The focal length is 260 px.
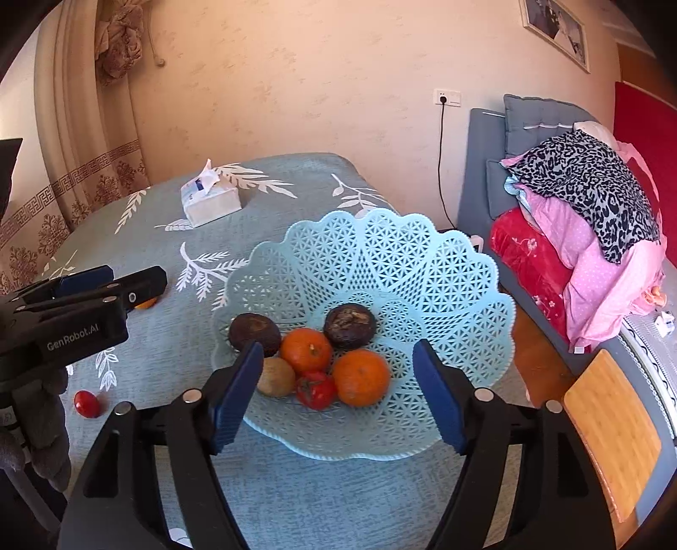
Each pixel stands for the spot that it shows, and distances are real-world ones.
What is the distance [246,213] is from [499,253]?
1.262m

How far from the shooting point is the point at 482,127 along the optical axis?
3.569ft

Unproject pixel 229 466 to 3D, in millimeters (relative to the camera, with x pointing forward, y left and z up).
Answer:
(132, 72, -129)

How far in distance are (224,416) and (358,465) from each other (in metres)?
0.112

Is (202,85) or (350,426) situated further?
(202,85)

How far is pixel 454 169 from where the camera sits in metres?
1.314

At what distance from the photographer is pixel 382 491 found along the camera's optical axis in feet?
0.377

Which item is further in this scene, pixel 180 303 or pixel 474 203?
pixel 474 203

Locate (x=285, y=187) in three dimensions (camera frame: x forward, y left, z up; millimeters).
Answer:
(465, 94, 171)

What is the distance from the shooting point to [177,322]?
235mm

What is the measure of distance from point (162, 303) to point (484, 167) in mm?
1512

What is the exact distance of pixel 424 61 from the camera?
2.957 feet

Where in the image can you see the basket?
(381, 254)

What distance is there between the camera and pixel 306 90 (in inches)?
36.40

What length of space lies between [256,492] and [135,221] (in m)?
0.541

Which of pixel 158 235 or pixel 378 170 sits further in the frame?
pixel 378 170

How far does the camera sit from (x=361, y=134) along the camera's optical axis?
1.109m

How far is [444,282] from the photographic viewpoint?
8.43 inches
